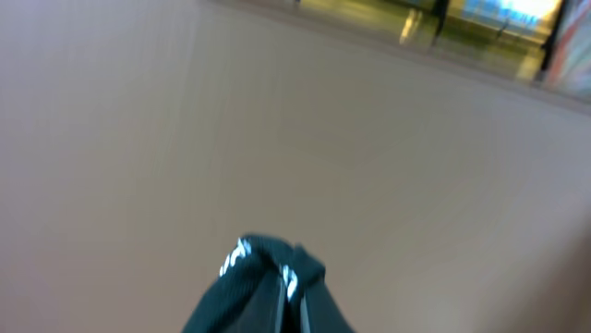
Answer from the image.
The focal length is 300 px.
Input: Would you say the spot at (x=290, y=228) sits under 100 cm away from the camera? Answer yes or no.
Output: Yes
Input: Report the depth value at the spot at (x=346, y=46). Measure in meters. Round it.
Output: 0.47 m from the camera.
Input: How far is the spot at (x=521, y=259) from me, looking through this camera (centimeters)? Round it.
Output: About 67 cm.
